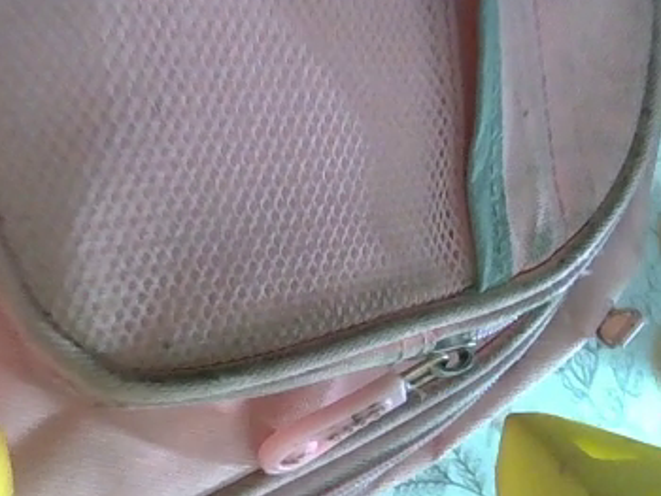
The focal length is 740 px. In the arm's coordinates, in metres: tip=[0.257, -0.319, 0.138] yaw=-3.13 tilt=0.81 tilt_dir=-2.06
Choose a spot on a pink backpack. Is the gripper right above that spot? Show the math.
Pink backpack: pixel (165, 106)
Spot straight below the gripper: (170, 437)
Error right in the picture ≈ -0.009 m
Error up in the picture ≈ 0.049 m
Picture right, in the arm's axes = (cos(yaw), sin(yaw)) = (cos(-3.13), sin(-3.13)) = (-1.000, -0.012)
Picture up, in the arm's axes = (-sin(yaw), cos(yaw)) = (0.012, -1.000)
Move = error right * picture right + error up * picture up = -0.009 * (-1.000, -0.012) + 0.049 * (0.012, -1.000) = (0.010, -0.049) m
Target = tip + move = (0.257, -0.319) + (0.010, -0.049) = (0.267, -0.368) m
Distance to move = sqrt(0.010^2 + (-0.049)^2) = 0.050 m
Lined up (within 0.02 m)? 0.050 >= 0.02, so no
